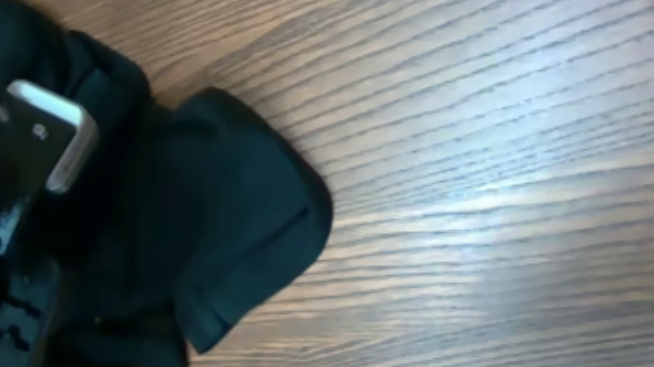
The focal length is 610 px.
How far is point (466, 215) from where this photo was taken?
330 millimetres

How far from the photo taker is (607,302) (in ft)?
1.00

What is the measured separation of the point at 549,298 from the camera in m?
0.32

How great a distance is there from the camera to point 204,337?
1.261 ft

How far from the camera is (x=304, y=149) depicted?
0.36m

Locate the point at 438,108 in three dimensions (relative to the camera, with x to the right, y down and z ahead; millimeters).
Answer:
(60, -40, 333)

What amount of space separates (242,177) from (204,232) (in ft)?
0.14

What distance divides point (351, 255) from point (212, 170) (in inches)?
3.86

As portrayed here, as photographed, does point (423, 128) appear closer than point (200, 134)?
Yes

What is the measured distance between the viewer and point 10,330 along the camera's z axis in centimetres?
29.1

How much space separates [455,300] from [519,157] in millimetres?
84

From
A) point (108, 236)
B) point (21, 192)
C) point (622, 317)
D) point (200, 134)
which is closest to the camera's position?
point (21, 192)

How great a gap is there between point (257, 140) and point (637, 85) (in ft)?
0.66

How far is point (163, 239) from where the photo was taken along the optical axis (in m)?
0.38

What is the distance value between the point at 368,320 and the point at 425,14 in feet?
0.57

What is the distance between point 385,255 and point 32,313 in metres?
0.19

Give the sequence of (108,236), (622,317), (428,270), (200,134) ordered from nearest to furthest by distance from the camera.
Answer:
(622,317) < (428,270) < (200,134) < (108,236)

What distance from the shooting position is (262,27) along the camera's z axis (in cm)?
37.0

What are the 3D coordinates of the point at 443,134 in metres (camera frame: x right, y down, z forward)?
(0.063, -0.026, 0.333)

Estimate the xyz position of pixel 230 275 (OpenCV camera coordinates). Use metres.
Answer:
(-0.059, 0.057, 0.374)

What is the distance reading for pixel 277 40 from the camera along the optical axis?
36.6 centimetres

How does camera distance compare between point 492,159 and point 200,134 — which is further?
point 200,134
